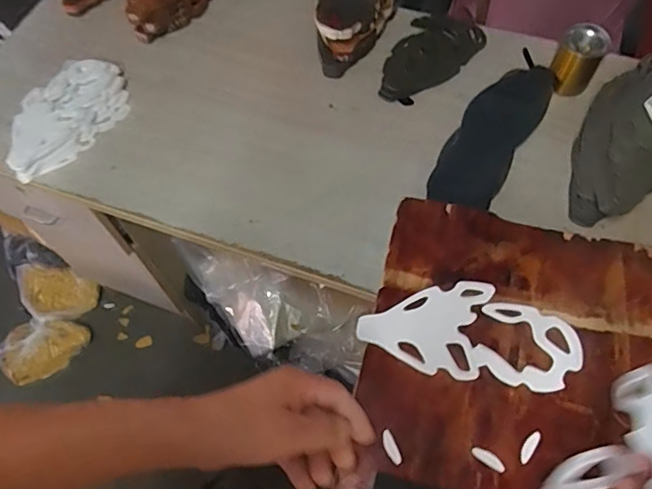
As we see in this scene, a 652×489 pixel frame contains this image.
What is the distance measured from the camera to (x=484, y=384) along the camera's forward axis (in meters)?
0.536

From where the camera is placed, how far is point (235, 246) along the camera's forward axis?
77.8 centimetres

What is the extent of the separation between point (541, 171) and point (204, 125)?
554 millimetres

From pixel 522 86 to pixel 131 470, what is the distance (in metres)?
0.777

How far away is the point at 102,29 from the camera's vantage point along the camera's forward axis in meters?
0.994

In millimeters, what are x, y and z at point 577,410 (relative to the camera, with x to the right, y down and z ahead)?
(247, 163, 517)

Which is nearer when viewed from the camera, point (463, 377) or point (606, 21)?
point (463, 377)

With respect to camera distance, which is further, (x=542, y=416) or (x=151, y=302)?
(x=151, y=302)

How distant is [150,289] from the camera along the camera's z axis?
1500 mm

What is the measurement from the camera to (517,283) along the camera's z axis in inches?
23.09

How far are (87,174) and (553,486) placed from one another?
77.9 cm

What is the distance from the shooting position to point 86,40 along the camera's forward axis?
99.0cm

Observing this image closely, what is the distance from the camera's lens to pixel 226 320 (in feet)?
3.794

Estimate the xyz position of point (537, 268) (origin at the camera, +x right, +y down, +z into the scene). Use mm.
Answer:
(238, 27, 594)

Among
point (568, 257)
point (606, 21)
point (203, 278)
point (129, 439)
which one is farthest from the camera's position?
point (606, 21)

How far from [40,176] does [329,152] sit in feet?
1.530

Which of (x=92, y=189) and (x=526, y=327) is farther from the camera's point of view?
(x=92, y=189)

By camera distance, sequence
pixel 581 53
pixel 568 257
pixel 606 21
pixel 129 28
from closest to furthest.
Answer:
pixel 568 257
pixel 581 53
pixel 129 28
pixel 606 21

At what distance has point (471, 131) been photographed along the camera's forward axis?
81.9 centimetres

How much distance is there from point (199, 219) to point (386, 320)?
0.374 meters

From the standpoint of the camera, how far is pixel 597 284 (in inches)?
22.83

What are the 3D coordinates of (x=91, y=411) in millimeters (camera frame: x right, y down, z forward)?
(-163, 117, 367)

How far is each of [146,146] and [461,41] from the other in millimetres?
577
